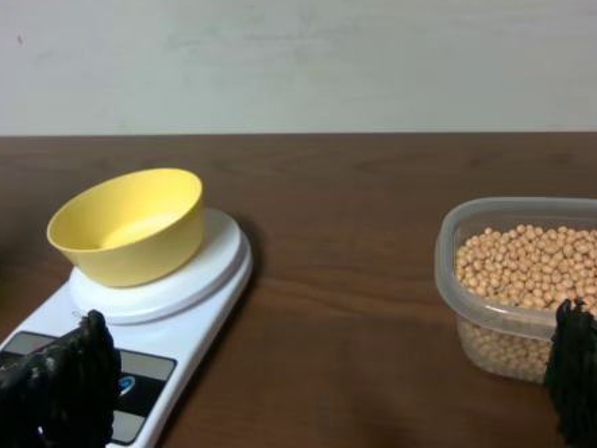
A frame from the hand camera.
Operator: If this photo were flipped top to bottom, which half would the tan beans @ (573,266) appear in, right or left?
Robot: Right.
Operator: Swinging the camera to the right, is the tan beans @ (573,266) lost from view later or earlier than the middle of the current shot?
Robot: Later.
